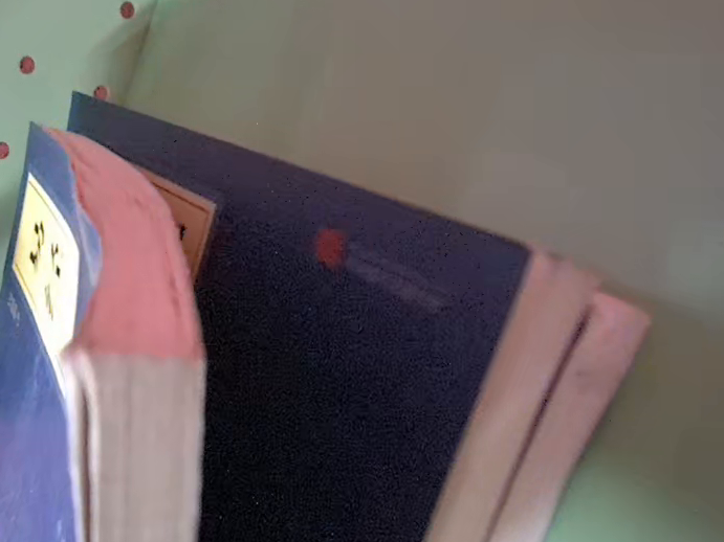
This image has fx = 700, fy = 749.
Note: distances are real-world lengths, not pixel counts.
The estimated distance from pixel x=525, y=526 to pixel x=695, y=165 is 5.5 cm.
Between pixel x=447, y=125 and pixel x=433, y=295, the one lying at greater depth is pixel x=447, y=125.
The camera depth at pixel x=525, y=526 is 12.0 cm.
